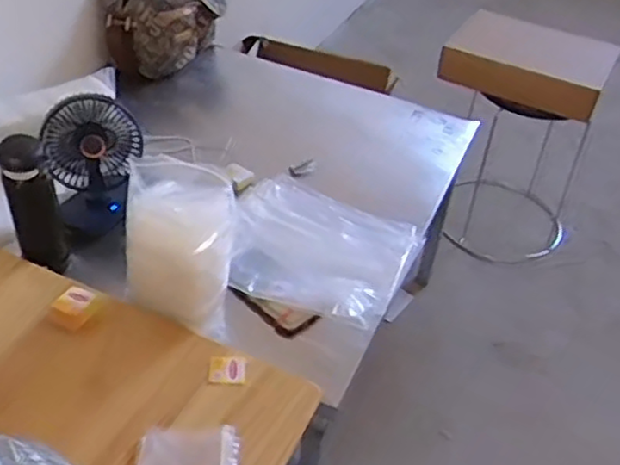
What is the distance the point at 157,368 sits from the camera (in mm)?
844

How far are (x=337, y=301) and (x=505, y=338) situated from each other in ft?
2.60

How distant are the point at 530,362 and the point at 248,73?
3.069ft

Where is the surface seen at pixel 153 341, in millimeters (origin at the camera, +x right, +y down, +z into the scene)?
(-201, 140, 869)

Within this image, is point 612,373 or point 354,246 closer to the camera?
point 354,246

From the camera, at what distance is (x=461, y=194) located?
6.379 feet

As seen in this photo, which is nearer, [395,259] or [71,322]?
[71,322]

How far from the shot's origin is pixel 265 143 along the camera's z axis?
1.57 meters

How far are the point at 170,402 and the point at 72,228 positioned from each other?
0.39m

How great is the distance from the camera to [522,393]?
152.7cm

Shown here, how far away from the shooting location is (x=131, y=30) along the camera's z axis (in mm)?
1413

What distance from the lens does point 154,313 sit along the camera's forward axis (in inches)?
35.11

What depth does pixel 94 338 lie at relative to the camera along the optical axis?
862mm

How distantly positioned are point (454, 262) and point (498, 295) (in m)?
0.14

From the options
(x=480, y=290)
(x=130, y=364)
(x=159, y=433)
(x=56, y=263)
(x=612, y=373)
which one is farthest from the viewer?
(x=480, y=290)

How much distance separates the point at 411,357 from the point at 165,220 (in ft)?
3.07

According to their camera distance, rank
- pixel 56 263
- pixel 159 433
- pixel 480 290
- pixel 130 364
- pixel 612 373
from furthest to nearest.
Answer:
pixel 480 290, pixel 612 373, pixel 56 263, pixel 130 364, pixel 159 433

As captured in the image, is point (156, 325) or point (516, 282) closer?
point (156, 325)

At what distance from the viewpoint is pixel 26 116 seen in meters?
1.14

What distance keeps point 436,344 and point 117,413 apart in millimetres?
960

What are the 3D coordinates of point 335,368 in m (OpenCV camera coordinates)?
(0.036, 0.191, 0.947)

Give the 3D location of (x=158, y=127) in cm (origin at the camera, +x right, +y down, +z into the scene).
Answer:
(-34.0, -23.5, 152.0)

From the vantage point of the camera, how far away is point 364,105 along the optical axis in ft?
4.87
